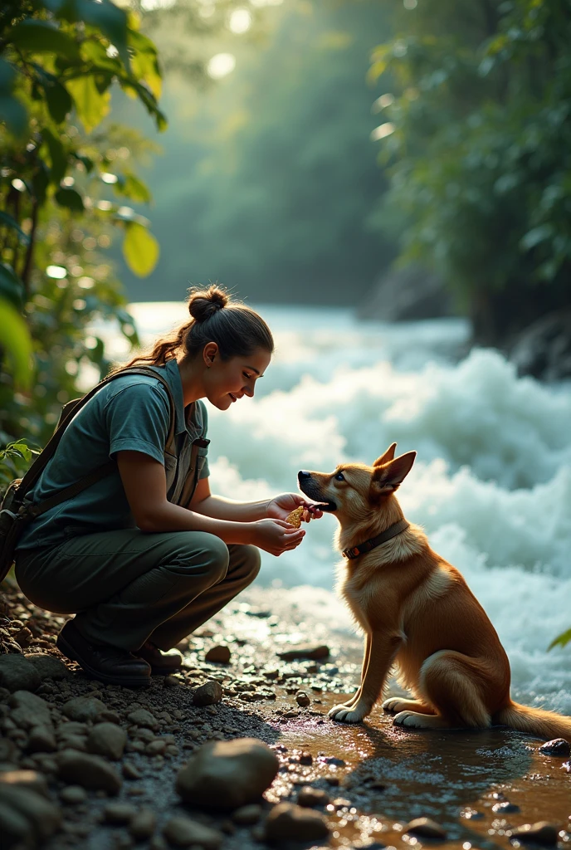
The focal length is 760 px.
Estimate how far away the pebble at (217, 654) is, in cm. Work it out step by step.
Opposite edges: (204, 655), (231, 655)
Real span ≈ 12.4 cm
Span in pixels = 231 − 204 = 27 px
Depth = focal length × real span ÷ span in pixels = 760 × 12.4 ÷ 27 = 349.0 cm
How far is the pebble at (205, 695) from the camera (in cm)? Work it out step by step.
Opposite edges: (193, 694), (222, 694)
Real span ≈ 11.2 cm
Span in pixels = 222 − 193 = 29 px
Depth = focal length × real span ÷ span in pixels = 760 × 11.2 ÷ 29 = 293.5 cm
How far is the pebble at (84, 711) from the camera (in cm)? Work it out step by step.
Opposite edges: (61, 709), (106, 710)
Real span ≈ 14.5 cm
Span in pixels = √((106 − 61)² + (710 − 709)²) = 45 px
Depth = focal length × real span ÷ span in pixels = 760 × 14.5 ÷ 45 = 244.9 cm
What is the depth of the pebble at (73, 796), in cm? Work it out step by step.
Opposite edges: (59, 795), (87, 795)
Real span ≈ 7.1 cm
Span in pixels = 87 − 59 = 28 px
Depth = focal length × real span ÷ span in pixels = 760 × 7.1 ÷ 28 = 192.7 cm
